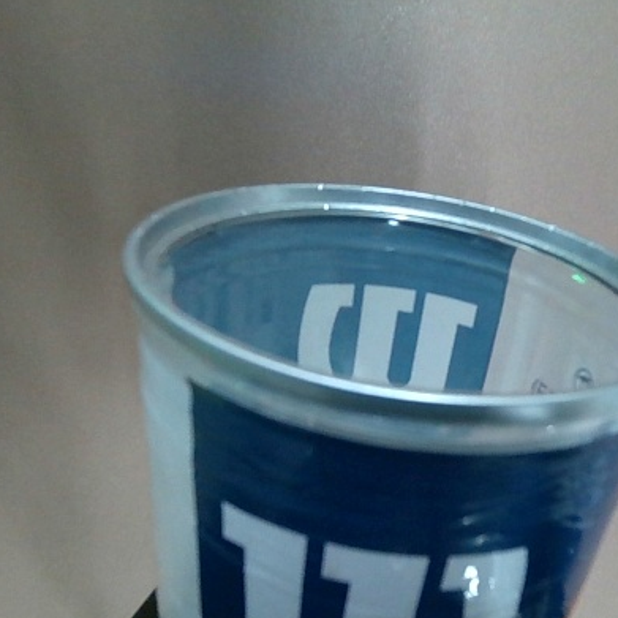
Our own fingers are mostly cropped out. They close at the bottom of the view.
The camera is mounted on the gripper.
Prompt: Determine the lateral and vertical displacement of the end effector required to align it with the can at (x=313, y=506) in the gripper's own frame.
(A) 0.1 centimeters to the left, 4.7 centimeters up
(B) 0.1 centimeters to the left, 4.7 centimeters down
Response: A

